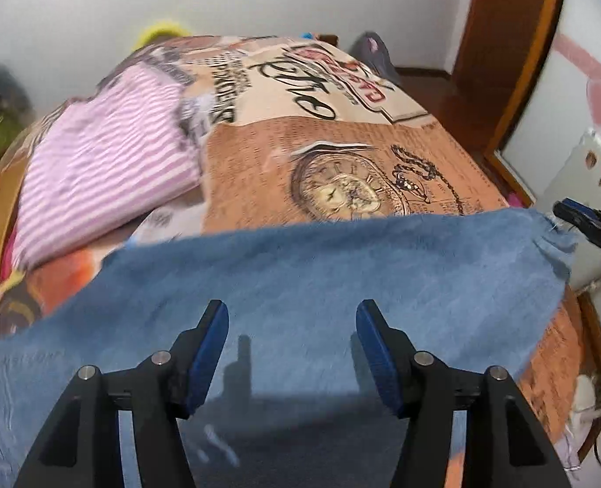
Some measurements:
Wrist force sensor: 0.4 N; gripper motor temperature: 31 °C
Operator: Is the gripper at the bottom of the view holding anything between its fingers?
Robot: No, its fingers are open with nothing gripped between them.
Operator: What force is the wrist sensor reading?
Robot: The wrist force sensor reads 0.4 N.
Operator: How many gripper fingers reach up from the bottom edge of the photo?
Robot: Two fingers
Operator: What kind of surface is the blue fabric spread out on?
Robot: It is spread on what looks like a bed with a printed, patterned cover.
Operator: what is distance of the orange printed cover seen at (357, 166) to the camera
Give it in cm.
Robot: 30.9 cm
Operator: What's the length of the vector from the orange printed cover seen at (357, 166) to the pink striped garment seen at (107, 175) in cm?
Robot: 29.2 cm
